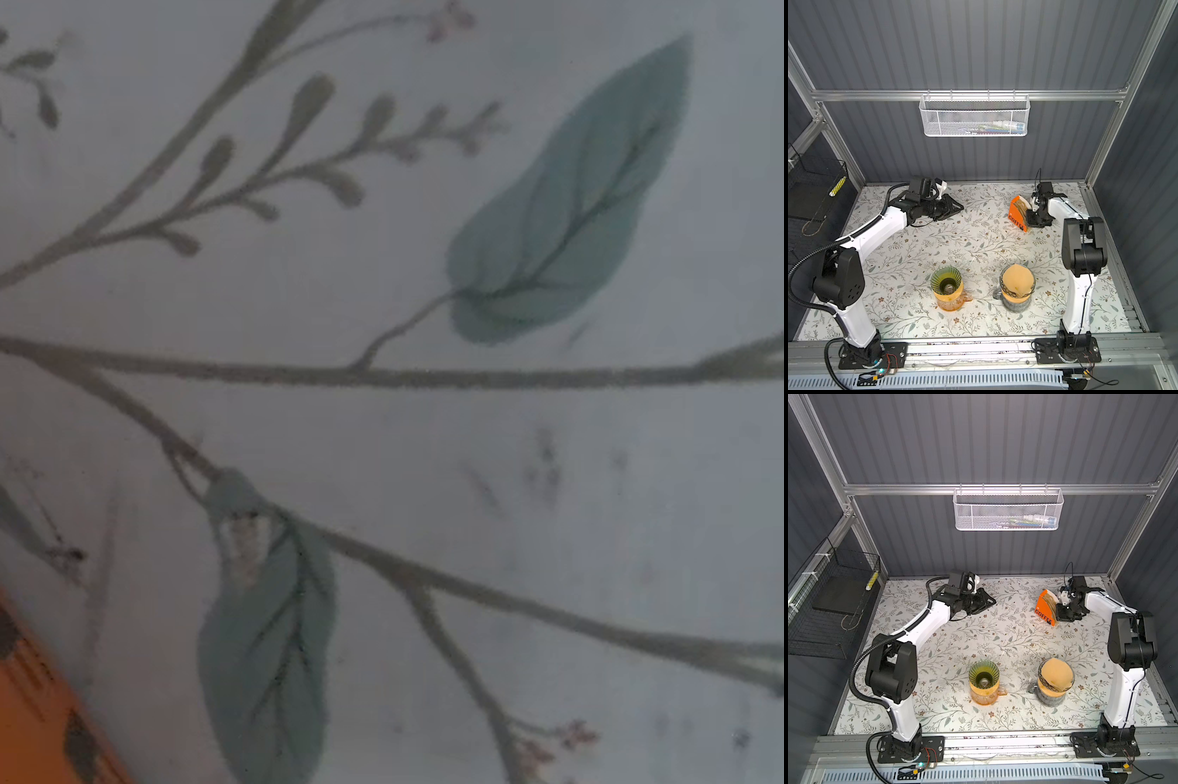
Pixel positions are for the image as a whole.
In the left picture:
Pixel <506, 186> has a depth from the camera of 0.11 m.
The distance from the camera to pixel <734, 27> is 0.12 m.
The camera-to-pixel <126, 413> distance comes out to 0.11 m.
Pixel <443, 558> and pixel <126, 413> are 0.04 m apart.
